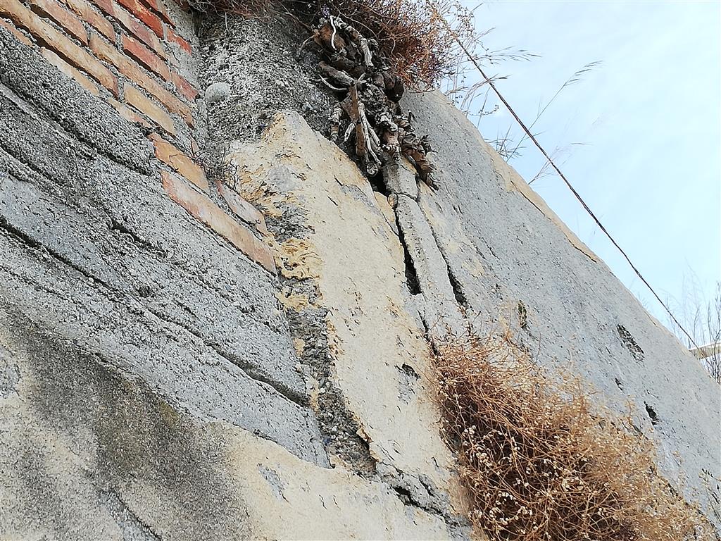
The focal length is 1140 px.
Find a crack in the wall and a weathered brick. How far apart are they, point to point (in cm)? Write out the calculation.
Crack in the wall: at (408, 262), depth ≈ 221.1 cm
Weathered brick: at (217, 220), depth ≈ 187.5 cm
Difference across the image ≈ 33.5 cm
Depth difference = 221.1 − 187.5 = 33.6 cm
Total distance = √(difference across the image² + depth difference²) = √(33.5² + 33.6²) = 47.4 cm
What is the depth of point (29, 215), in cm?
156.1
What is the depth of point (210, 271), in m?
1.79
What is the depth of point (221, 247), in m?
1.85
